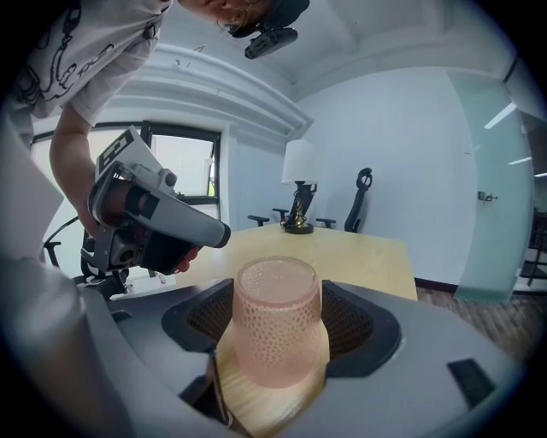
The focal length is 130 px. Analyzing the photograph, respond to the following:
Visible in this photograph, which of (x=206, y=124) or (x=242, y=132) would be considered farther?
(x=242, y=132)

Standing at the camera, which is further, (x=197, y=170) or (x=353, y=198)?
(x=197, y=170)

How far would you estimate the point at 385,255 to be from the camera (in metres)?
0.29

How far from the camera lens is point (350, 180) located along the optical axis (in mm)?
1344

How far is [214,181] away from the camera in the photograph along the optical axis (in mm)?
1566

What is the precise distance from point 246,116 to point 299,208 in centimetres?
161.7

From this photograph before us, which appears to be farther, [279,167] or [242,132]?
[279,167]

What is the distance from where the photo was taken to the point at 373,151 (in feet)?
3.68

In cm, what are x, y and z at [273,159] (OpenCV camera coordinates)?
(-1.4, -93.0, 193.3)

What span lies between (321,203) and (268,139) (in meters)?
1.29

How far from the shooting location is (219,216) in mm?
1574

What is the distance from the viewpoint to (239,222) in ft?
5.17

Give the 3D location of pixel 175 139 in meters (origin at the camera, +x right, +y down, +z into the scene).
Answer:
(-1.212, -0.983, 1.221)

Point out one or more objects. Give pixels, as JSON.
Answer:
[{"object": "pink dimpled glass cup", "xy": [275, 329]}]

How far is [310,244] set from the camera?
45.0 cm

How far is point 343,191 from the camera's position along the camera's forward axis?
1.42 meters

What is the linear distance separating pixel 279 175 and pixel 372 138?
4.536ft

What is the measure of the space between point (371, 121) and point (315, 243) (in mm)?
1650
